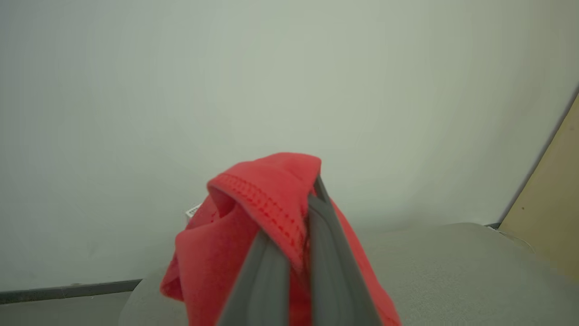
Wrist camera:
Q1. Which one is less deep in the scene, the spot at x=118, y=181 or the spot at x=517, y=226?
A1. the spot at x=118, y=181

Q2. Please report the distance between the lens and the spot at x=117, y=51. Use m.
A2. around 0.434 m

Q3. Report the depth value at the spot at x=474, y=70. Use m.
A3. around 0.585 m

